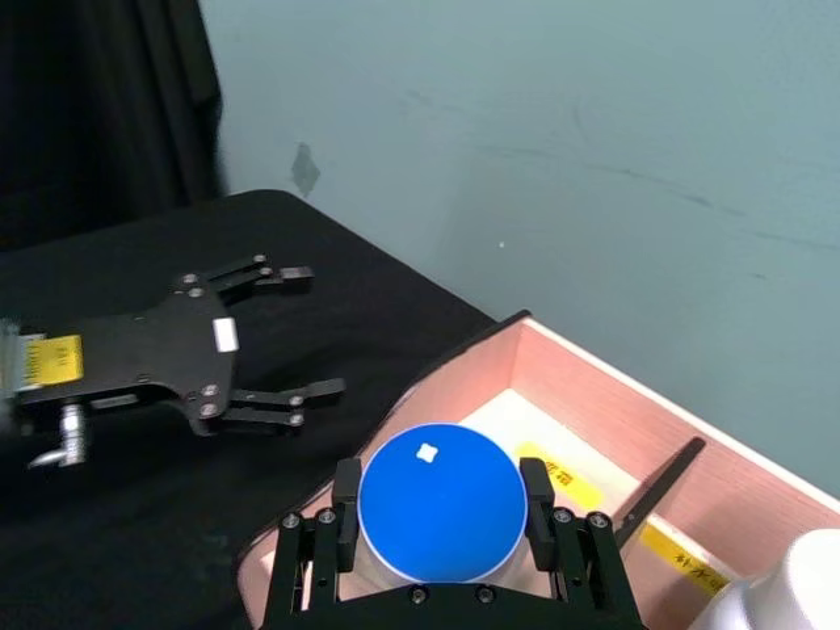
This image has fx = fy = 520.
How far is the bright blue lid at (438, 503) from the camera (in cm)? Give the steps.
Actual size ≈ 4.6 cm
Endpoints: (358, 503), (525, 503)
Size in the image = 525 - 358 = 167 px
Depth = focal length · actual size / size in the image = 520 · 4.6 / 167 = 14.3 cm
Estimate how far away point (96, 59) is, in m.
0.710
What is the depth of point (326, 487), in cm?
24.4
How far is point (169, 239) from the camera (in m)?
0.621
